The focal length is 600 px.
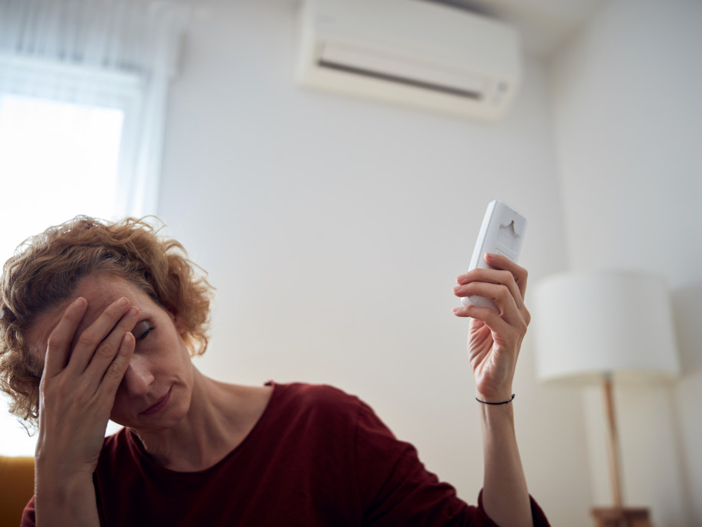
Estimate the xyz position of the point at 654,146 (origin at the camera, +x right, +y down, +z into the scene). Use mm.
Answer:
(1055, -404, 2079)

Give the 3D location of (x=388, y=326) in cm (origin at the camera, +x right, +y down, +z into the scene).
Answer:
(14, 23, 215)

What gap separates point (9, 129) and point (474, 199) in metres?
1.67

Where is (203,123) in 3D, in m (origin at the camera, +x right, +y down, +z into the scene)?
(-0.53, -0.51, 2.20)

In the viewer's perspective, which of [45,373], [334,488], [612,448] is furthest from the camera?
[612,448]

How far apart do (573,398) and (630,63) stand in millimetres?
1276

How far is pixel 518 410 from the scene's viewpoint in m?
2.19

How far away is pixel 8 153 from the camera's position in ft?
6.40

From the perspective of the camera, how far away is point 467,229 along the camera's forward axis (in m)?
2.35

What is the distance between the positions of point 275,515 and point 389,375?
1087 mm

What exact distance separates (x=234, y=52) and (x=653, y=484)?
84.4 inches

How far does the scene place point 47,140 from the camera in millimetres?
2006

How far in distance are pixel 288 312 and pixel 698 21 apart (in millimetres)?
1646

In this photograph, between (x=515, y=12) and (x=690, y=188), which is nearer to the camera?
(x=690, y=188)

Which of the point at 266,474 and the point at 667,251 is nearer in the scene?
the point at 266,474

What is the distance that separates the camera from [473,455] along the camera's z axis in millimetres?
2076

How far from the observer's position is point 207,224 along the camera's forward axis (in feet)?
6.82

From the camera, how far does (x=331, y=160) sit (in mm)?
2299

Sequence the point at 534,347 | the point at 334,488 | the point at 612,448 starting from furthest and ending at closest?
the point at 534,347
the point at 612,448
the point at 334,488

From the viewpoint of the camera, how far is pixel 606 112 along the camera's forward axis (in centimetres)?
234

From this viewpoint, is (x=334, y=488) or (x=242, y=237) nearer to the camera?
(x=334, y=488)

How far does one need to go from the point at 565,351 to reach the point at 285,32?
63.3 inches

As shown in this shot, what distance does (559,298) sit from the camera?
1.89m
